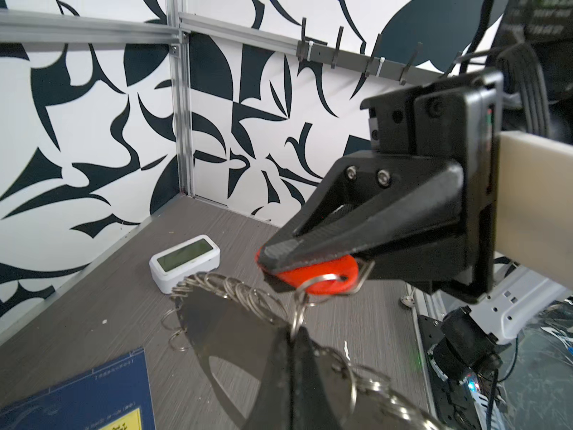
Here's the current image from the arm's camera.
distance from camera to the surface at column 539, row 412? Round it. 0.46 m
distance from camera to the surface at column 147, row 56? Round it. 0.54 m
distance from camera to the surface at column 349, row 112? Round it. 0.59 m
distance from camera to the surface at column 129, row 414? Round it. 0.35 m
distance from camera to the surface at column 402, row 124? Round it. 0.11 m
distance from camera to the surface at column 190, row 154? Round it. 0.76 m
